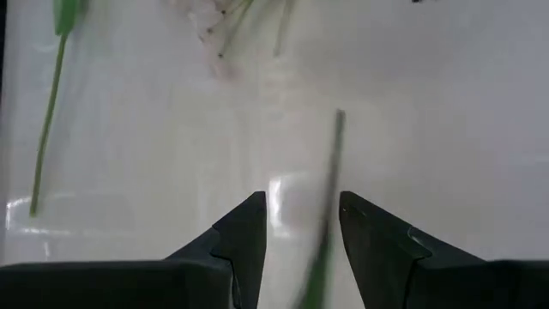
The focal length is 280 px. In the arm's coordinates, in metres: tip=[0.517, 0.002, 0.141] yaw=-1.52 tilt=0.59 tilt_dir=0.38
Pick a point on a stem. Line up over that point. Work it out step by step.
Stem: at (65, 35)
Where the gripper would land: (322, 210)
Gap right in the image ≈ -0.267 m
Gap up in the image ≈ 0.188 m
Image right, in the arm's axes = (cos(yaw), sin(yaw)) = (cos(-1.52), sin(-1.52)) = (0.051, -0.999)
Image up, in the arm's axes = (-sin(yaw), cos(yaw)) = (0.999, 0.051)
Move = gap right × image right + gap up × image up = -0.267 × (0.051, -0.999) + 0.188 × (0.999, 0.051) = (0.174, 0.276) m
New position = tip + move = (0.517, 0.002) + (0.174, 0.276) = (0.691, 0.278) m
Length of the move = √(0.174² + 0.276²) = 0.326 m
Lined up before moving (within 0.02 m)? 0.326 ≥ 0.02, so no
